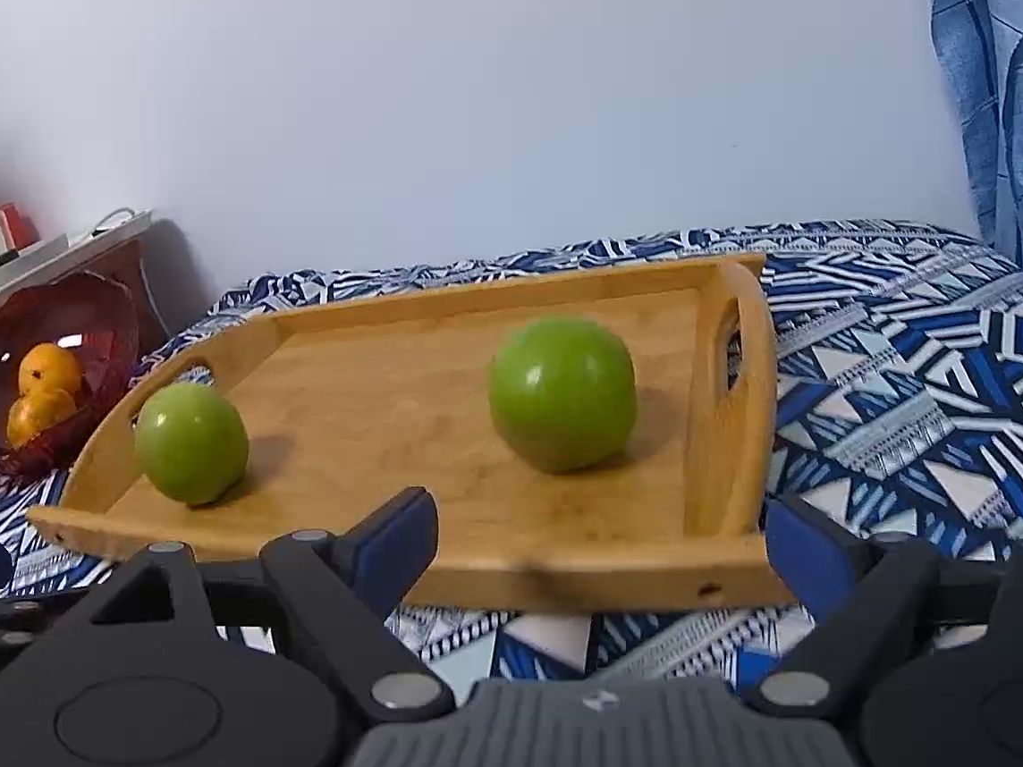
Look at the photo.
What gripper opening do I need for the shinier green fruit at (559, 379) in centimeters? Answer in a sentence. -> The shinier green fruit at (559, 379) is roughly 5.4 centimetres across.
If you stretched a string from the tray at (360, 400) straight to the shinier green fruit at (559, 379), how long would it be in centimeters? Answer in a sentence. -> distance from the tray at (360, 400) to the shinier green fruit at (559, 379) is roughly 16.3 centimetres
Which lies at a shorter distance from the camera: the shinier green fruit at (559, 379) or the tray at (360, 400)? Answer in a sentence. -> In the comparison between the shinier green fruit at (559, 379) and the tray at (360, 400), the closer to the camera is the shinier green fruit.
